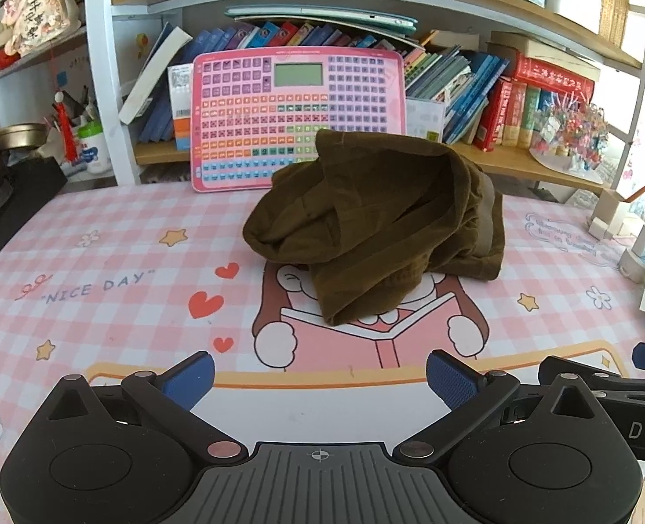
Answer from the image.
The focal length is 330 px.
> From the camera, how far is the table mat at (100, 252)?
13.4in
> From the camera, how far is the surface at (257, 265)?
12.8in
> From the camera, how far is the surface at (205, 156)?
16.9in
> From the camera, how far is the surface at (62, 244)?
13.9in
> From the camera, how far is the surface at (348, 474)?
2.0in
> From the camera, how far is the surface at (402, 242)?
9.9in
